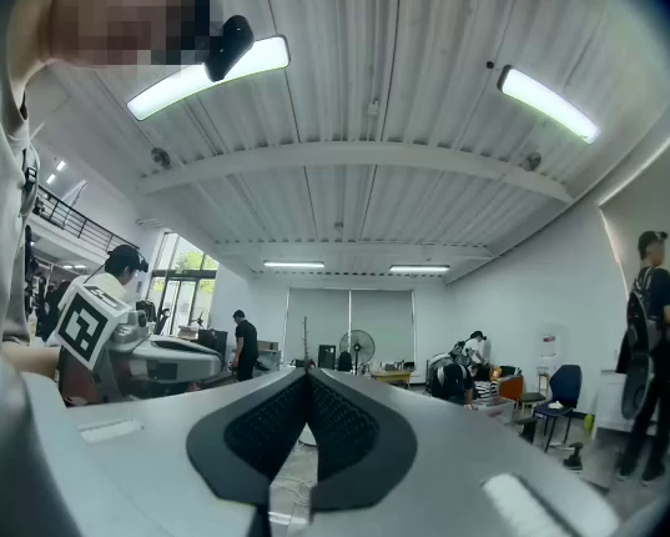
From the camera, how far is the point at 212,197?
2076 mm

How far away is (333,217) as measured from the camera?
102.99 inches

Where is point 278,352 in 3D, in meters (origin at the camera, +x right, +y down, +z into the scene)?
(-1.383, 2.122, 4.332)

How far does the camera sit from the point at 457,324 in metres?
4.285

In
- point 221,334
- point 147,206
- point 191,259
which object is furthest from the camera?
point 191,259

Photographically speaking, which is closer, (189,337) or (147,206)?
(147,206)

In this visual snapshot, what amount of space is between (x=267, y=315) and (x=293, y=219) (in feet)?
10.381

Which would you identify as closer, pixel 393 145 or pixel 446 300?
pixel 393 145

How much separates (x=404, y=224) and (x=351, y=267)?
203.4 cm

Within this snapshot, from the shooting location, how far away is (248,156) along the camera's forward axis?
4.843 ft

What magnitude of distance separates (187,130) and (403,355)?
5.659 metres

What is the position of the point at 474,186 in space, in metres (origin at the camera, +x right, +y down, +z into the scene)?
(1.619, -0.941, 1.871)

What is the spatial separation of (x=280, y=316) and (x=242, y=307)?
3.736ft

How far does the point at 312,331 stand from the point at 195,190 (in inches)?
158.96

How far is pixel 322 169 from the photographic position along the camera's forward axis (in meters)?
1.801

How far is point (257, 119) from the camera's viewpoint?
4.054 feet

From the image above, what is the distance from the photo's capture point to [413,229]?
9.309 ft

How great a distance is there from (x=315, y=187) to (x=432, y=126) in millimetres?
1307

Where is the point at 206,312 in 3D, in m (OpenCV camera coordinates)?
(-3.803, 1.306, 4.761)

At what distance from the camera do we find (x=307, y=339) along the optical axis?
464.6cm

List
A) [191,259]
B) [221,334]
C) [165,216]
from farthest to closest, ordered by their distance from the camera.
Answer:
[191,259] > [221,334] > [165,216]

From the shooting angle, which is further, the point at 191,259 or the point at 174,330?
the point at 191,259

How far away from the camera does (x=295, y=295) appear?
5077mm
